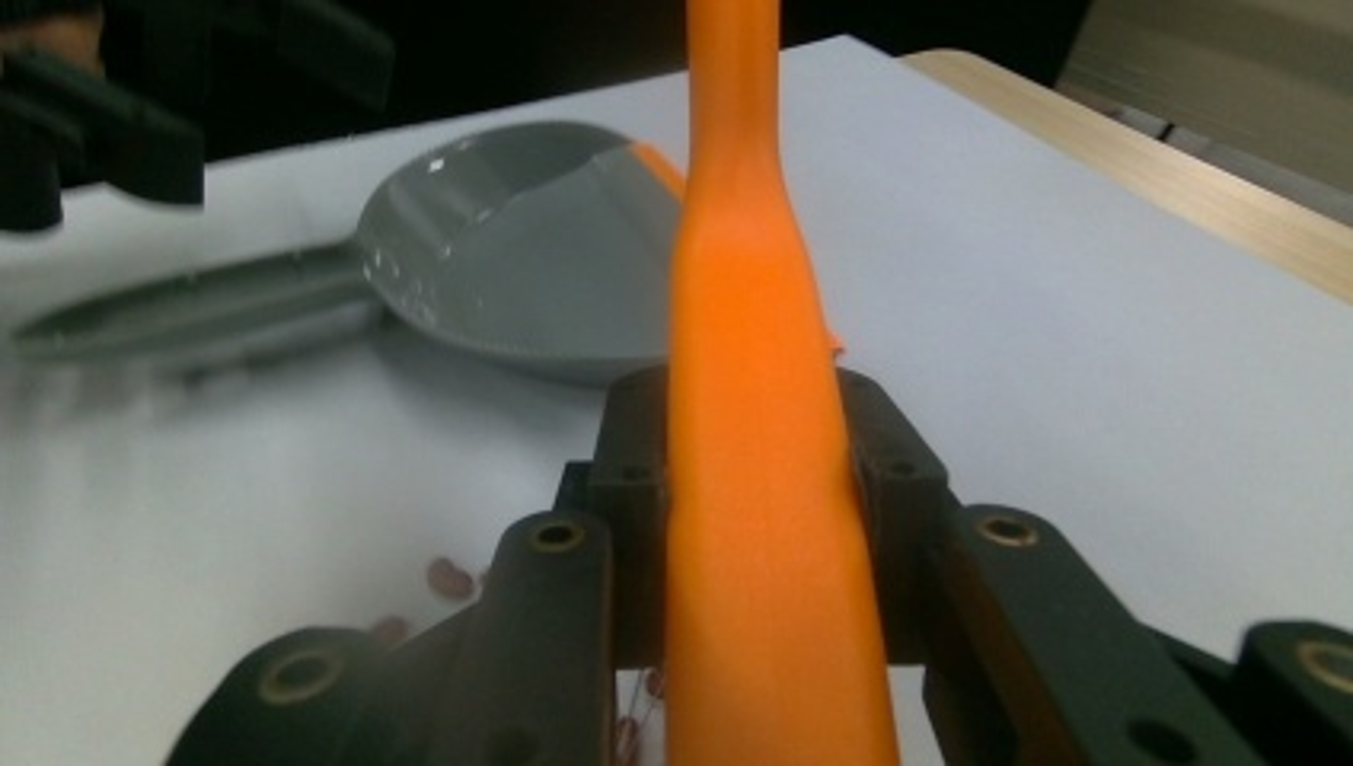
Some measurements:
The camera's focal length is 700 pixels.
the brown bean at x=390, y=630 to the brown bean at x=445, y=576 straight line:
19 mm
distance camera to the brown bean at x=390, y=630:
182 mm
